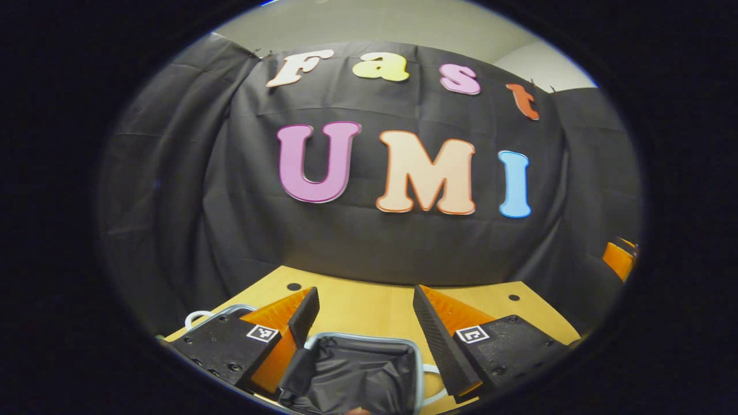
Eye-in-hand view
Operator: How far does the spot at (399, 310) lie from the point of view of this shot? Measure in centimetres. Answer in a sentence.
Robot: In camera coordinates, the spot at (399, 310) has a depth of 48 centimetres.
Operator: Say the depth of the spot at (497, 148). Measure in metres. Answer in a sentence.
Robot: The distance from the camera to the spot at (497, 148) is 0.52 metres.
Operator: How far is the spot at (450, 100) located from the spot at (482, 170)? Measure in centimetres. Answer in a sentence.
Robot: The distance of the spot at (450, 100) from the spot at (482, 170) is about 32 centimetres.
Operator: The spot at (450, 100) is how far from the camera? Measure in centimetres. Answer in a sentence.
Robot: The spot at (450, 100) sits 51 centimetres from the camera.
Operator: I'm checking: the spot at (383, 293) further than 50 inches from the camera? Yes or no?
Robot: No
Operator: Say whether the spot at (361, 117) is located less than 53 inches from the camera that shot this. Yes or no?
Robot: Yes
